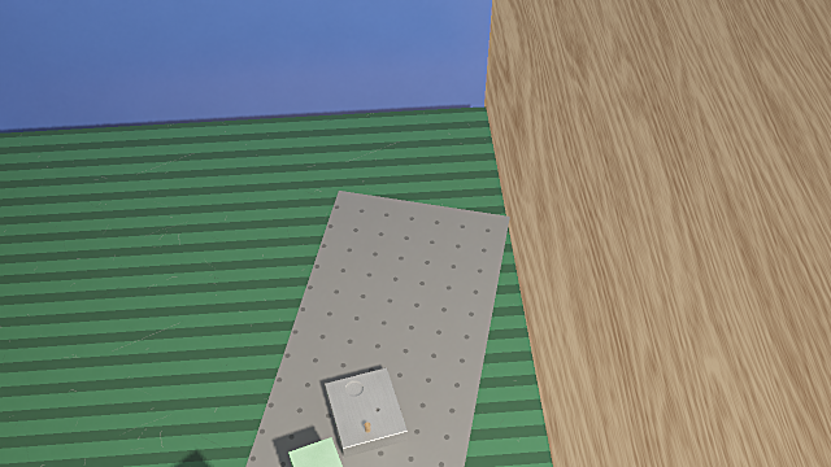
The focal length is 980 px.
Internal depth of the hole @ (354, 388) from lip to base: 0.4 cm
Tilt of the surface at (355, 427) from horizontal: 0 degrees
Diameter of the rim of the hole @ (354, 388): 1.8 cm
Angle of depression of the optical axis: 51 degrees
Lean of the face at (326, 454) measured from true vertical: 90 degrees
